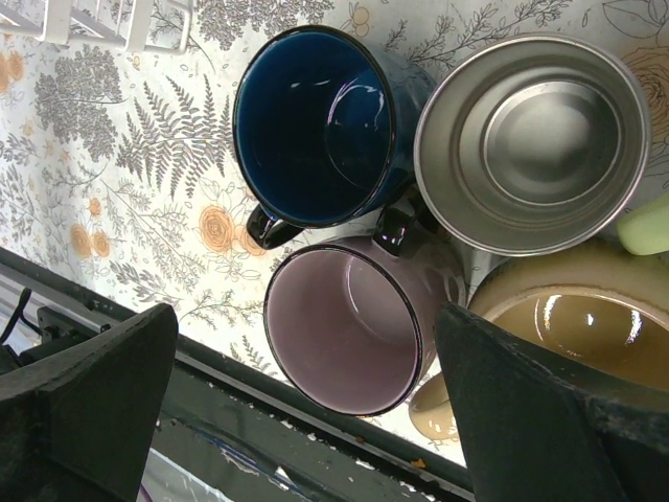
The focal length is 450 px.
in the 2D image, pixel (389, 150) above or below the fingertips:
above
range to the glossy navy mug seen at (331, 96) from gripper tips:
17 cm
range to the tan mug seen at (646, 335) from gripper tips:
17 cm
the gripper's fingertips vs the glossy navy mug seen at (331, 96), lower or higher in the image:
lower
